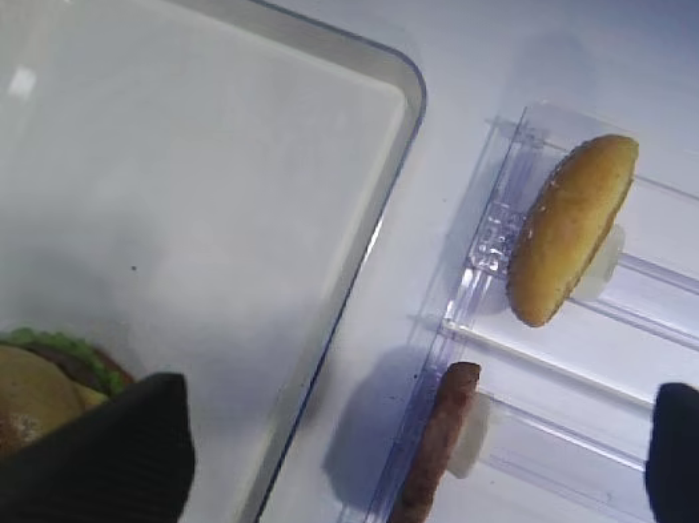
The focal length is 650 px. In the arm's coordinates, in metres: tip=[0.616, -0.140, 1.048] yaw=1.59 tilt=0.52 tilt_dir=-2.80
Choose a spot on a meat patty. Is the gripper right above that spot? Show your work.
Meat patty: pixel (426, 461)
Spot straight below the gripper: (499, 371)
Error right in the image ≈ -0.024 m
Error up in the image ≈ -0.033 m
Image right, in the arm's axes = (cos(yaw), sin(yaw)) = (cos(1.59), sin(1.59)) = (-0.019, 1.000)
Image up, in the arm's axes = (-sin(yaw), cos(yaw)) = (-1.000, -0.019)
Move = error right × image right + error up × image up = -0.024 × (-0.019, 1.000) + (-0.033) × (-1.000, -0.019) = (0.033, -0.023) m
New position = tip + move = (0.616, -0.140) + (0.033, -0.023) = (0.649, -0.163) m
Distance to move = √(0.033² + (-0.023)²) = 0.040 m
Lined up (within 0.02 m)? 0.040 ≥ 0.02, so no
